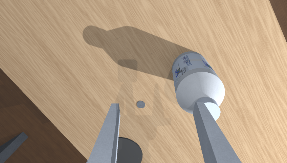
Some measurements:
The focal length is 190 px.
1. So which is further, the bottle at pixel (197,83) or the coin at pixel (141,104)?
The coin
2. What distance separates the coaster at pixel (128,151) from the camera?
About 483 mm
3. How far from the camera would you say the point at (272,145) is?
About 445 mm
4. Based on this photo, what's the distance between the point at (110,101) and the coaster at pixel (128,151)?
About 142 mm
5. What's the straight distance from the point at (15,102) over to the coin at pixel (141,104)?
About 1524 mm
